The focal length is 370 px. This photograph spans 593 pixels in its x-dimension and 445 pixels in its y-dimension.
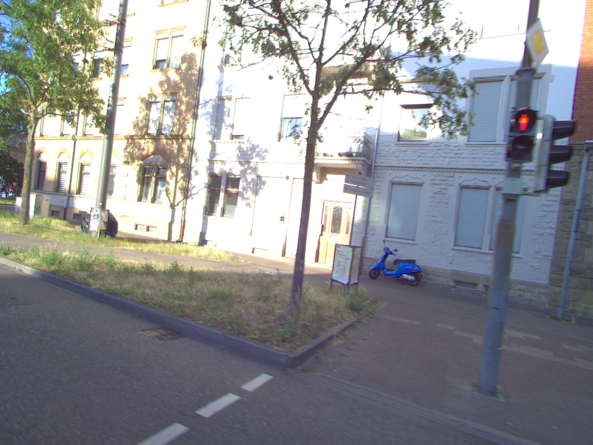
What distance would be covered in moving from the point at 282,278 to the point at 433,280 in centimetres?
641

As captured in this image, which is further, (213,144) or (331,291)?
(213,144)

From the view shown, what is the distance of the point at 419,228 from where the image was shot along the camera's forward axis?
13448 millimetres

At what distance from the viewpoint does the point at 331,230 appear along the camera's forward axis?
49.5 ft

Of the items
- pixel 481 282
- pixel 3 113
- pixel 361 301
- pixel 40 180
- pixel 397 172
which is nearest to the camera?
pixel 361 301

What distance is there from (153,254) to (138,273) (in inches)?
153

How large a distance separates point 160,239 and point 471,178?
14.1 meters

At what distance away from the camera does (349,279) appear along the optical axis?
856 centimetres

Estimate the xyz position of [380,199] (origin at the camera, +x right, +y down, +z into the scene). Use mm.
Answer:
(3167, -831, 14128)

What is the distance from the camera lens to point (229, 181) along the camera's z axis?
20586mm

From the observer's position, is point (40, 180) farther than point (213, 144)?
Yes

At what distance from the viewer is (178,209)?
18.2 metres

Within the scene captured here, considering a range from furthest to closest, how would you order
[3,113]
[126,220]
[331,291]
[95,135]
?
[3,113] > [95,135] > [126,220] > [331,291]

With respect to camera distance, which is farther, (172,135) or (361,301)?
(172,135)

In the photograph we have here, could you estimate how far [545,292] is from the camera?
460 inches

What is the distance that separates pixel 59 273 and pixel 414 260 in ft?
34.5

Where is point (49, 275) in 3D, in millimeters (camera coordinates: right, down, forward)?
(-4678, 968, 6671)

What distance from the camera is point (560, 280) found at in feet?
37.6

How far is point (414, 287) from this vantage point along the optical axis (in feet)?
41.2

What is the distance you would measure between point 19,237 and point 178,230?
7659 millimetres

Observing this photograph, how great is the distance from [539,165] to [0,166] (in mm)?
61929

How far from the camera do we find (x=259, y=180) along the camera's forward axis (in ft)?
54.7

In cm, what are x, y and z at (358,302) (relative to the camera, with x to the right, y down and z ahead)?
(122, 152, 729)
